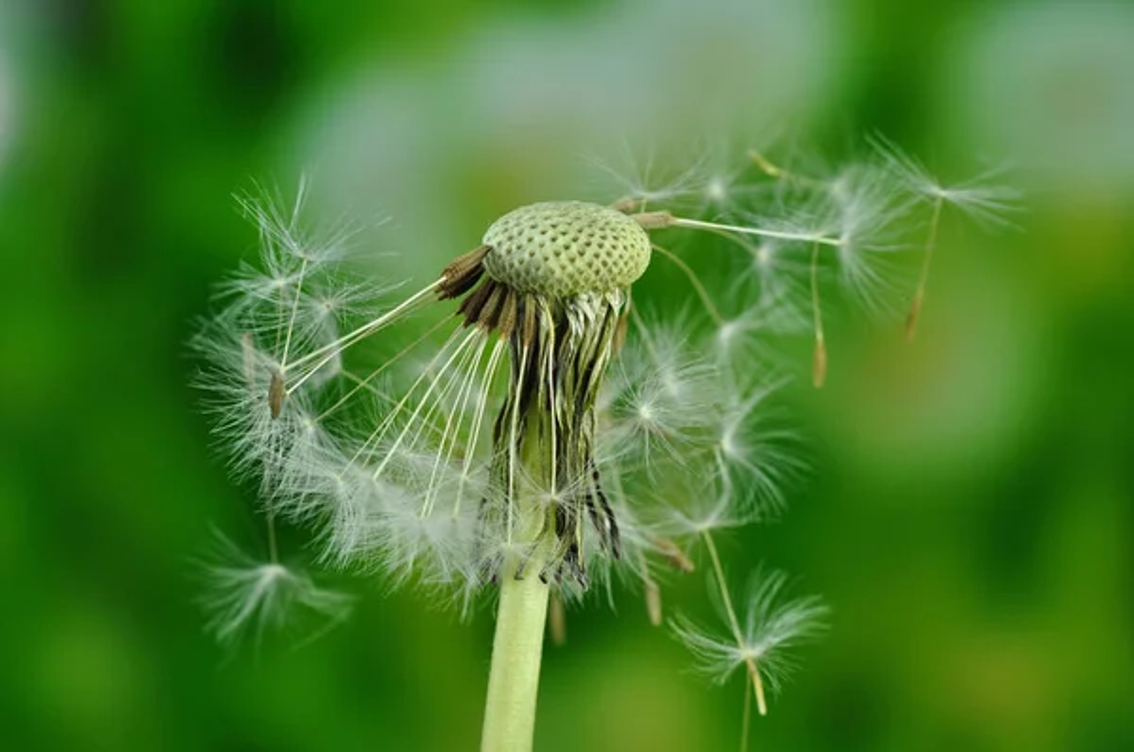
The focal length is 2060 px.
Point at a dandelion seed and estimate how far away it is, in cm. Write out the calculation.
Pixel: (753, 632)
Endpoints: (690, 650), (828, 611)
Apparent size = √((828 - 690)² + (650 - 611)²) = 143 px
Real size ≈ 1.0 cm
Distance from the camera = focal length · real size / apparent size = 2060 · 1.0 / 143 = 14.4 cm
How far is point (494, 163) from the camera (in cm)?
16.5
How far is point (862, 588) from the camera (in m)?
0.172
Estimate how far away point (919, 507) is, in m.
0.172
